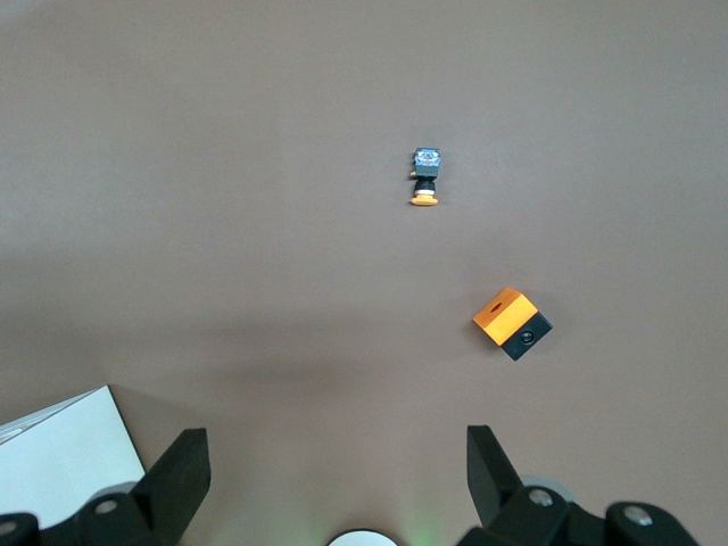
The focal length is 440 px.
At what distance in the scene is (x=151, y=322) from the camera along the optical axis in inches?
26.99

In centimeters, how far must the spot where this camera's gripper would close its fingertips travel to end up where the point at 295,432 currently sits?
57.7

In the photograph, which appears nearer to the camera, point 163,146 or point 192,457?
point 192,457

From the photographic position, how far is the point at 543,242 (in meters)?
0.658

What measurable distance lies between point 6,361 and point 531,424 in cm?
84.1

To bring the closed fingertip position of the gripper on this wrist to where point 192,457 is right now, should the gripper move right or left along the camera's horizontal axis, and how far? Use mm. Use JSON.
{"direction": "left", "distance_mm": 44}

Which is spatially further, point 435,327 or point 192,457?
point 435,327

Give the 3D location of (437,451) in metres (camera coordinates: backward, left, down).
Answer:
(-0.696, -0.112, 0.280)

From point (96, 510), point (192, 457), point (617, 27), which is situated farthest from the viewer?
point (617, 27)

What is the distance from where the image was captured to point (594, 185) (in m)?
0.648

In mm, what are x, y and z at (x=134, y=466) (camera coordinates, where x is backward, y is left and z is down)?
(-682, 363, 301)

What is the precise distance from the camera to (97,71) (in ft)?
2.128

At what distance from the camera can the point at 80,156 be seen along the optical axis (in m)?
0.662

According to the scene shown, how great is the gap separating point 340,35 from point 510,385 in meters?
0.582

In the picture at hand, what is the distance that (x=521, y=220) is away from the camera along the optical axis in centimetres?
65.6

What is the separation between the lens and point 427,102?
2.105 feet

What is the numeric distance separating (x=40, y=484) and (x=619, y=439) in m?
0.802

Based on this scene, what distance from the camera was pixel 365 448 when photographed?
0.699 m

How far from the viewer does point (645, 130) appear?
2.091 ft

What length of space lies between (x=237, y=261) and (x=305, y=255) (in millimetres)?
105

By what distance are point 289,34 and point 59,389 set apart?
2.160ft

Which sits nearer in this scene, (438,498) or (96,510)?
(96,510)

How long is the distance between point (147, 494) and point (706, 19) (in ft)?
2.782

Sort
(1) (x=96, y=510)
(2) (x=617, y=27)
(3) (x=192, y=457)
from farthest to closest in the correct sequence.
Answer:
(2) (x=617, y=27) → (3) (x=192, y=457) → (1) (x=96, y=510)

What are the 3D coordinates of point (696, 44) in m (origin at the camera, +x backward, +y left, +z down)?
(-0.623, -0.470, -0.328)

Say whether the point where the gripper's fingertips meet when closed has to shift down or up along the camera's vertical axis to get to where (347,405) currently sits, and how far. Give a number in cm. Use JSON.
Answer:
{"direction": "down", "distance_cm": 14.6}

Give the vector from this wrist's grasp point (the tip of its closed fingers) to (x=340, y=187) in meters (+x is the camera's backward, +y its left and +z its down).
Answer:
(-0.494, 0.028, -0.191)
